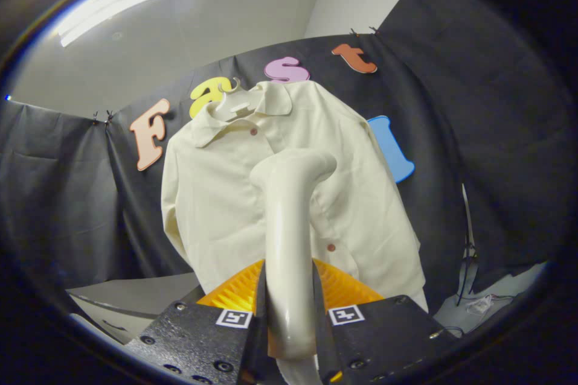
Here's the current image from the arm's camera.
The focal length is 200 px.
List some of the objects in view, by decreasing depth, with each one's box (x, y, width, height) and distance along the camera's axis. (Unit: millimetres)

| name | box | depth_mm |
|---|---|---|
| purple letter s | [264, 57, 46, 26] | 811 |
| orange letter F | [130, 98, 40, 73] | 734 |
| clothes hanger | [213, 77, 49, 44] | 414 |
| cream button-up shirt | [161, 81, 266, 229] | 327 |

